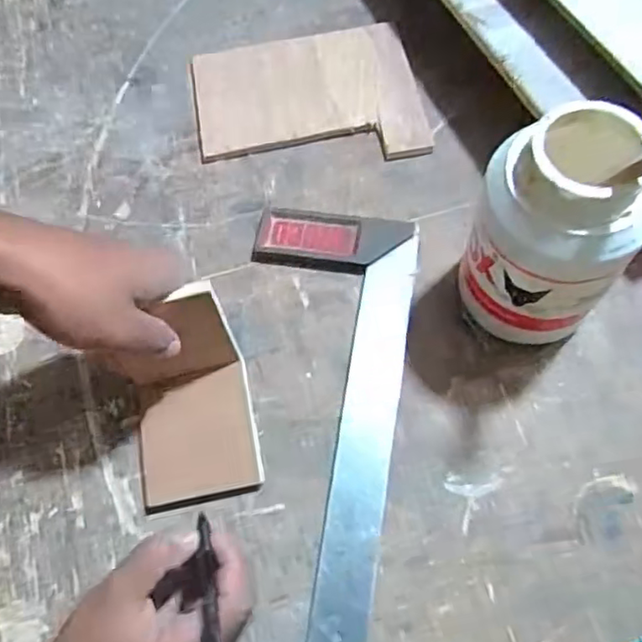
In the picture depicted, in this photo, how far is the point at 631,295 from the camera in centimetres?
44.6

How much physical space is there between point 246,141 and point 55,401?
259 millimetres

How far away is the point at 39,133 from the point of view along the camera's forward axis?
1.829 feet

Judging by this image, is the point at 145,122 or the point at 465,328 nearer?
the point at 465,328

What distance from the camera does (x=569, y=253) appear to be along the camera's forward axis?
1.071 feet

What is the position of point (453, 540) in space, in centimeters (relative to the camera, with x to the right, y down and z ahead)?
(8.5, 14.0, 39.6)

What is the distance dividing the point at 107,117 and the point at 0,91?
109 mm

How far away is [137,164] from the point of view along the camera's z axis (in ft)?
1.751

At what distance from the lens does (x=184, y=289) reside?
0.366 meters

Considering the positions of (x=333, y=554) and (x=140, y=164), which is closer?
(x=333, y=554)

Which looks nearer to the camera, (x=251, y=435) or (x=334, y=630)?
(x=334, y=630)

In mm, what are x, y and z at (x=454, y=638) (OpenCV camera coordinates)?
(80, 190, 371)

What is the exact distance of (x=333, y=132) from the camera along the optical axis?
1.735 feet

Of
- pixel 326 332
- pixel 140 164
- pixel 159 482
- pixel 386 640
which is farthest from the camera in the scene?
pixel 140 164

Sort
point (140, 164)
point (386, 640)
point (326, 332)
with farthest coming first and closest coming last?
point (140, 164) → point (326, 332) → point (386, 640)

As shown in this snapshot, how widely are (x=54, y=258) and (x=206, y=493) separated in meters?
0.181

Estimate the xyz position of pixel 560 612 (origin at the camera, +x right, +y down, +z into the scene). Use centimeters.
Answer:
(14.4, 17.6, 37.2)

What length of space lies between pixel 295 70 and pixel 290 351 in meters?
0.264

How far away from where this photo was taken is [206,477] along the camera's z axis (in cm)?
41.1

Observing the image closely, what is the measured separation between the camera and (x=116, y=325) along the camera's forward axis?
1.104 feet

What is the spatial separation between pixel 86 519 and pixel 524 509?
28.8 cm

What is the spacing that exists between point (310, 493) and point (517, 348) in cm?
17.7

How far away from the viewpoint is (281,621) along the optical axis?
1.256 feet
